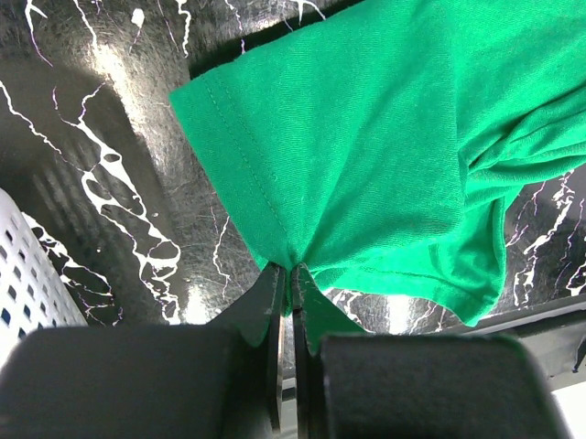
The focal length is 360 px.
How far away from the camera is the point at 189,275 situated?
0.735 ft

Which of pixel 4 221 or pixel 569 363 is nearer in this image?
pixel 569 363

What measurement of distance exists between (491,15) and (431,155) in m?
0.070

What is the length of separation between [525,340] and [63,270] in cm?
23.0

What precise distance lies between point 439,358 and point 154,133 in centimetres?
17.5

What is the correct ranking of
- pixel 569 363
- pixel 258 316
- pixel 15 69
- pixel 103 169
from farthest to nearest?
1. pixel 103 169
2. pixel 15 69
3. pixel 258 316
4. pixel 569 363

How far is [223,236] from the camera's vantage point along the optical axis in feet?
0.705

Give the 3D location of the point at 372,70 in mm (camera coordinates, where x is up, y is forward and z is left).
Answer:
(71, 167, -37)

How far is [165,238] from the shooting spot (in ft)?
0.679

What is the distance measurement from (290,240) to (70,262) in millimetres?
134

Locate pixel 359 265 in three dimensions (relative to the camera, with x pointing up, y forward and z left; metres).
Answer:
(-0.028, 0.238, -0.043)

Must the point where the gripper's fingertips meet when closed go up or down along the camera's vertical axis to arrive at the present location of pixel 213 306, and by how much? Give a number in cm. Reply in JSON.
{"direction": "down", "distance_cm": 3.8}

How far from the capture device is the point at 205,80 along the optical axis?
15.1 cm

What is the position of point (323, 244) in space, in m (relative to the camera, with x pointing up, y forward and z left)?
(-0.010, 0.173, -0.014)

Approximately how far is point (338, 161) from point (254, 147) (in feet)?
0.142

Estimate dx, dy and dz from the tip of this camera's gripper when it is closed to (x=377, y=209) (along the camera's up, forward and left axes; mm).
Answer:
(26, 30, -44)

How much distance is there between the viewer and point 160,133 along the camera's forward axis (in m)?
0.176

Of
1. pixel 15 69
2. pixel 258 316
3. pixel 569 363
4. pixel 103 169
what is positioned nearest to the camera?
pixel 569 363

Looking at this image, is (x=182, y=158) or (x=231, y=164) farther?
(x=182, y=158)

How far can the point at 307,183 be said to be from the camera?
0.532 ft

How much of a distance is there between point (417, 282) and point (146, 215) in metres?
0.191

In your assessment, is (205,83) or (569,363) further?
(205,83)

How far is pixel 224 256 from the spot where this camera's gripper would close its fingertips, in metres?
0.084

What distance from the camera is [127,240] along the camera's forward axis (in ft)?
0.664

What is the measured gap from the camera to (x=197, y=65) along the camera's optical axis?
0.539ft

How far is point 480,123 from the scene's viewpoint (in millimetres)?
188

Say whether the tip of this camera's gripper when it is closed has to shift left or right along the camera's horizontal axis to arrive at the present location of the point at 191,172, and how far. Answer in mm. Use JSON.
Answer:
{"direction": "left", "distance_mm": 53}
